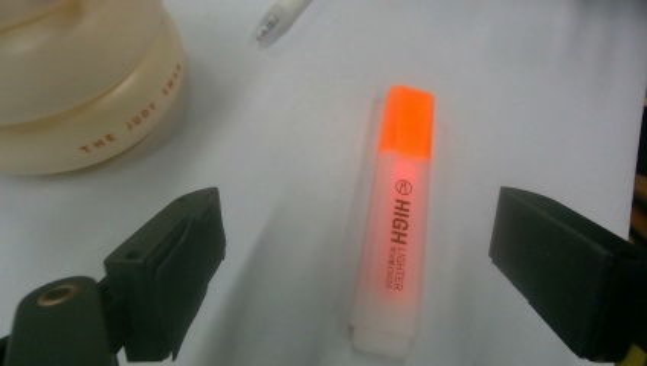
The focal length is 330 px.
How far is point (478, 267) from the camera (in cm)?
14.8
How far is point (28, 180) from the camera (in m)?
0.135
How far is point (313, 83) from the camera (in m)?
0.176
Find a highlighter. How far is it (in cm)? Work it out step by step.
Location: (392, 229)
Opposite edges: (368, 217), (425, 225)
Span in the image = √((425 − 368)² + (225 − 217)²) = 58 px
Physical span ≈ 2.4 cm
Depth = focal length × physical span ÷ span in the image = 330 × 2.4 ÷ 58 = 13.7 cm
